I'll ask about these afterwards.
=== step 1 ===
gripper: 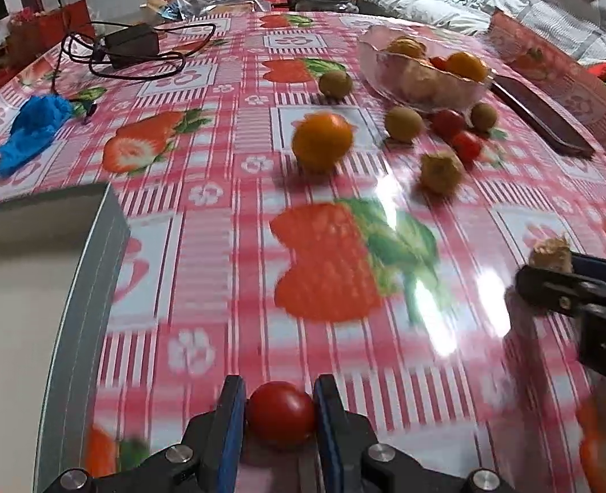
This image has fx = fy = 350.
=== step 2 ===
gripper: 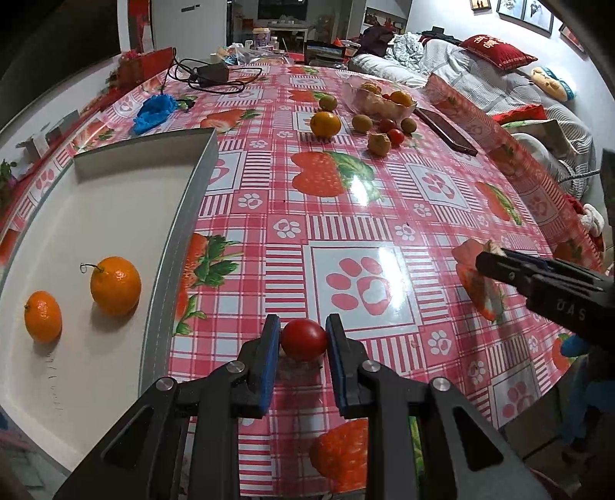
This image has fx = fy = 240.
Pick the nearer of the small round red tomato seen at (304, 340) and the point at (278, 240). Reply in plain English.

Should be the small round red tomato seen at (304, 340).

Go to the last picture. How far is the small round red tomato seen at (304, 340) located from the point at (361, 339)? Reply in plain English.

About 4.4 cm, straight-line.

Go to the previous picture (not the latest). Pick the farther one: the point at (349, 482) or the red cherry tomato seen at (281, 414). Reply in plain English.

Probably the red cherry tomato seen at (281, 414).

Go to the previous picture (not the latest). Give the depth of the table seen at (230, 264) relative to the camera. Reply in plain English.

Depth: 15.8 cm.

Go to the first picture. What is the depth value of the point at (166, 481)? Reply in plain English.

About 5.7 cm.

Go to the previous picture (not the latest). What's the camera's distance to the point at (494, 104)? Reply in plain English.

About 31.6 cm from the camera.

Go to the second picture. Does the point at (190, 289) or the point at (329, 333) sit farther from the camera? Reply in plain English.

I think the point at (190, 289).

